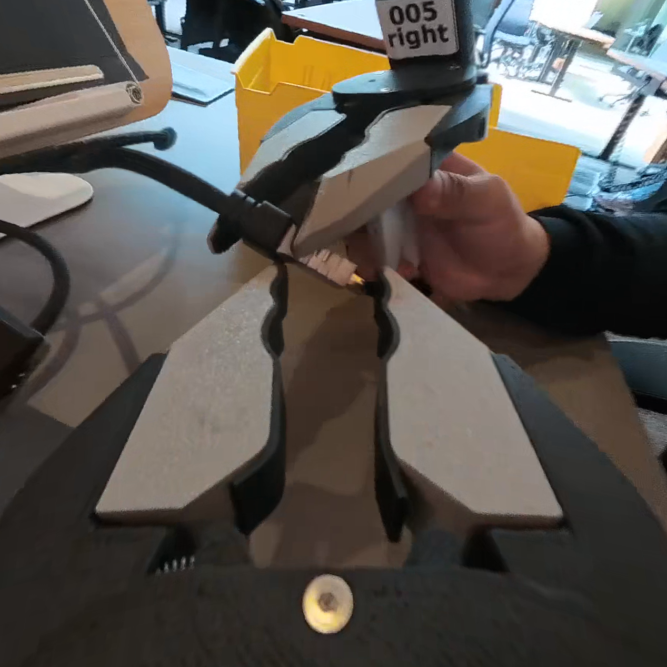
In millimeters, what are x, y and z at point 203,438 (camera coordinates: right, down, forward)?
(-23, 18, 76)

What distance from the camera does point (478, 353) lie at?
3.73 inches

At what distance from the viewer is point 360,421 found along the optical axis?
0.23 m

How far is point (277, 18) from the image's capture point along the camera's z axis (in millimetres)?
1732

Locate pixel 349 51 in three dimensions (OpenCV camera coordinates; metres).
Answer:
(0.018, -0.315, 0.453)

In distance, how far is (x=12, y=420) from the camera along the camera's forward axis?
7.50 inches

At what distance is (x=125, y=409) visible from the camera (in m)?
0.08

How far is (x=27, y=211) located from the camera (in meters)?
0.29

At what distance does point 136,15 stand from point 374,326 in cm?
27.6

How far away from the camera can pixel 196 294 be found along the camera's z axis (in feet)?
0.89

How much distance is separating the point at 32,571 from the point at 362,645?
0.04 metres

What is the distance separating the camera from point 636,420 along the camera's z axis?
267 mm

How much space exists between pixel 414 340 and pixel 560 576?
5.2 centimetres

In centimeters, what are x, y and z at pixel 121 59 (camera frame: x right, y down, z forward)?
(-14.0, -18.2, 27.0)

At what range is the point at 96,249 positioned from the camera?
0.937ft
